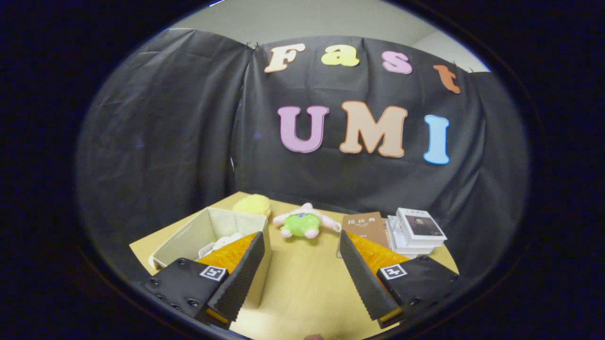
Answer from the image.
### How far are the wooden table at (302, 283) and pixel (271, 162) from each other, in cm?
85.4

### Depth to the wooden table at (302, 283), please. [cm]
33.0

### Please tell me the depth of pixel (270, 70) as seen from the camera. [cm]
91.9

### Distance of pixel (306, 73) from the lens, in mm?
833

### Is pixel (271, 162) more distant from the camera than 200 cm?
No

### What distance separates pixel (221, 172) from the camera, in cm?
99.5

